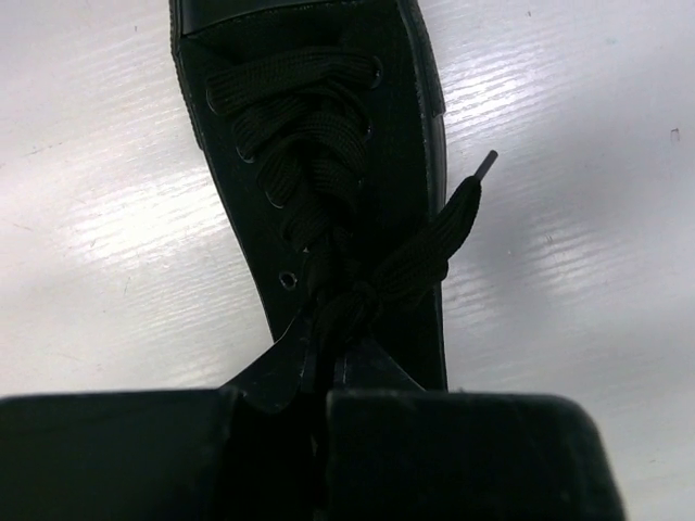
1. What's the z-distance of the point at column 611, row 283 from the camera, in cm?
17.7
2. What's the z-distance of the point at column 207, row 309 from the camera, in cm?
18.7
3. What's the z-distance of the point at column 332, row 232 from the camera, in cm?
13.9
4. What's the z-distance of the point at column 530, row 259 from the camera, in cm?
17.7
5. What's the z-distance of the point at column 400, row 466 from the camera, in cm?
3.1
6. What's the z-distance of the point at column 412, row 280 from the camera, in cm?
13.1
